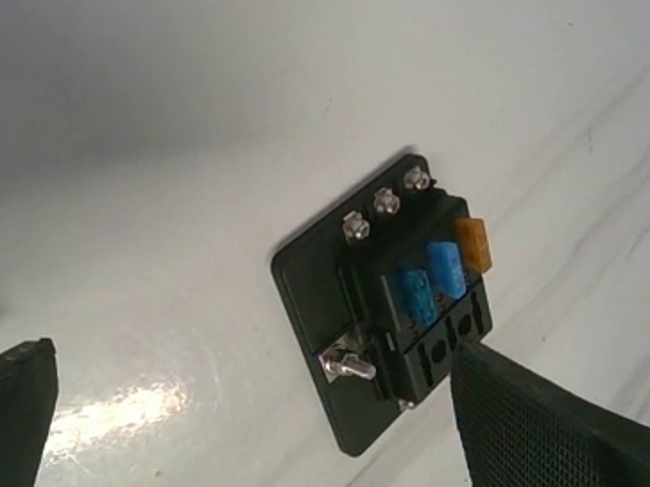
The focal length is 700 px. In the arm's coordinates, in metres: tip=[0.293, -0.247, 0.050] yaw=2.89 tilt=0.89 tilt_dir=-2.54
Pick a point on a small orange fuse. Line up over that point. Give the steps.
Small orange fuse: at (470, 230)
Spot straight below the gripper: (125, 301)
Offset right in the picture ≈ 0.109 m
Offset up in the picture ≈ 0.009 m
Picture right, in the arm's axes = (cos(yaw), sin(yaw)) = (cos(2.89), sin(2.89)) = (-0.969, 0.249)
Picture up, in the arm's axes = (-sin(yaw), cos(yaw)) = (-0.249, -0.969)
Move = offset right · picture right + offset up · picture up = 0.109 · (-0.969, 0.249) + 0.009 · (-0.249, -0.969) = (-0.108, 0.018) m
Target = tip + move = (0.293, -0.247) + (-0.108, 0.018) = (0.185, -0.229) m
Length of the move = √((-0.108)² + 0.018²) = 0.109 m
Lined up before the move (within 0.02 m)? 0.109 ≥ 0.02, so no
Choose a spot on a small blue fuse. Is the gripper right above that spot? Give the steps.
Small blue fuse: at (441, 253)
Spot straight below the gripper: (125, 301)
Offset right in the picture ≈ 0.095 m
Offset up in the picture ≈ 0.004 m
Picture right, in the arm's axes = (cos(yaw), sin(yaw)) = (cos(2.89), sin(2.89)) = (-0.969, 0.249)
Picture up, in the arm's axes = (-sin(yaw), cos(yaw)) = (-0.249, -0.969)
Move = offset right · picture right + offset up · picture up = 0.095 · (-0.969, 0.249) + 0.004 · (-0.249, -0.969) = (-0.093, 0.020) m
Target = tip + move = (0.293, -0.247) + (-0.093, 0.020) = (0.200, -0.227) m
Length of the move = √((-0.093)² + 0.020²) = 0.095 m
Lined up (within 0.02 m)? 0.095 ≥ 0.02, so no
